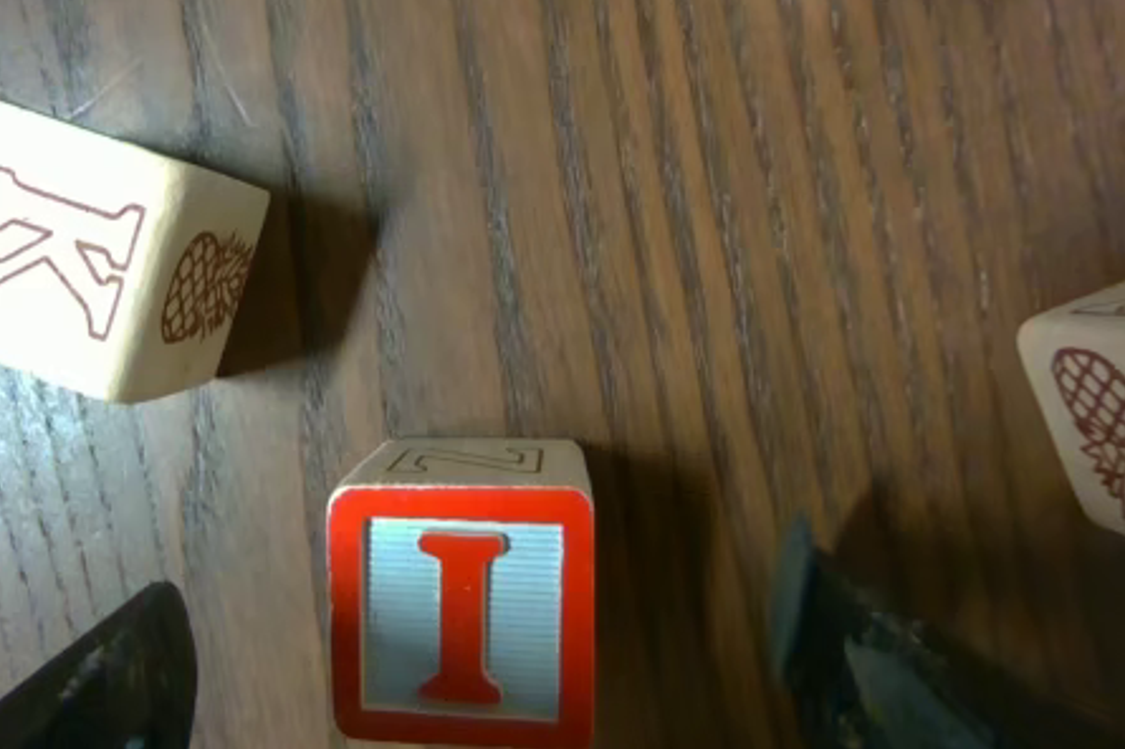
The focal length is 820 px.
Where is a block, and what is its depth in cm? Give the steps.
Pixel: (94, 236)
Edge pixels: (47, 378), (124, 145)
Span in pixels = sqrt((124 - 47)^2 + (378 - 145)^2) = 245 px
Physical span ≈ 2.9 cm
Distance = focal length * physical span / span in pixels = 820 * 2.9 / 245 = 9.7 cm
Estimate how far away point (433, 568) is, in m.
0.092
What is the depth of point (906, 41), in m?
0.111
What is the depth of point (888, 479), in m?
0.115
